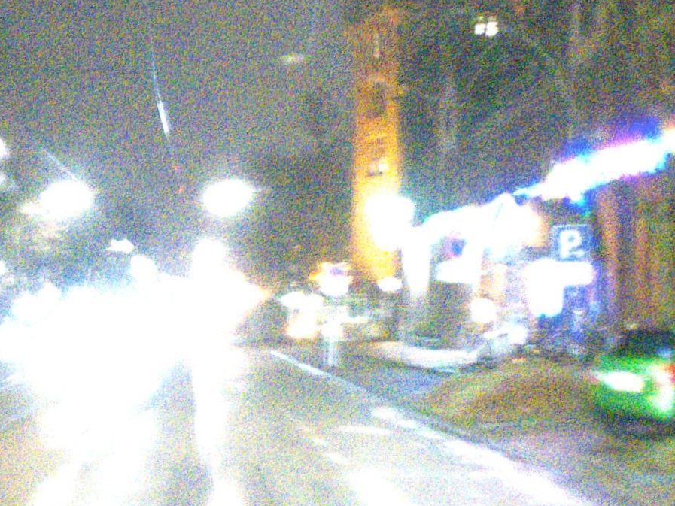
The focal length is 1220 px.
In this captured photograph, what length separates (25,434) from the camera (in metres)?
16.8

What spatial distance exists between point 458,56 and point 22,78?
13897mm

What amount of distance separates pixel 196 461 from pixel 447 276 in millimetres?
10078

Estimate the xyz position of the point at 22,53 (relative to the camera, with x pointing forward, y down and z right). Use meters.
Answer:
(31.43, -4.99, -8.23)

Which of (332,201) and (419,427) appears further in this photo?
(332,201)

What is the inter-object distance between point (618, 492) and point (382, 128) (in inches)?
2588

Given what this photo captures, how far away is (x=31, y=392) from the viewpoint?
7050 centimetres

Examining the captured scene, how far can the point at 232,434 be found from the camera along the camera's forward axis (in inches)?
654

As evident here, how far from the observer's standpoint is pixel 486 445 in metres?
17.5

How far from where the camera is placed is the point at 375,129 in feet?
255

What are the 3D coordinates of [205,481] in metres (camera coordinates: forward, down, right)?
(11.77, 2.14, -1.29)

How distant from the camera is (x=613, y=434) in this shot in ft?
57.9

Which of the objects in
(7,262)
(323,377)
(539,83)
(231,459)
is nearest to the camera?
(231,459)

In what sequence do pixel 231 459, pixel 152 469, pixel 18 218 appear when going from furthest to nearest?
1. pixel 18 218
2. pixel 231 459
3. pixel 152 469

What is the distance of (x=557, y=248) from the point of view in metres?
20.5

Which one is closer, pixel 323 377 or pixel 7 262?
pixel 323 377

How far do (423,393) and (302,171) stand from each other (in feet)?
61.4

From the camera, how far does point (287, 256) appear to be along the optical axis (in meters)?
40.5

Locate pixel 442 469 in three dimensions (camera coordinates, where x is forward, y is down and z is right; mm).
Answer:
(13924, 2359, 1192)

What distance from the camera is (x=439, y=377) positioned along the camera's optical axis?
22836 mm

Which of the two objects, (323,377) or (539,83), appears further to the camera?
(323,377)

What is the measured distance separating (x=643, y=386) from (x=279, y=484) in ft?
22.3

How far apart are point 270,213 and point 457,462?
2594 centimetres
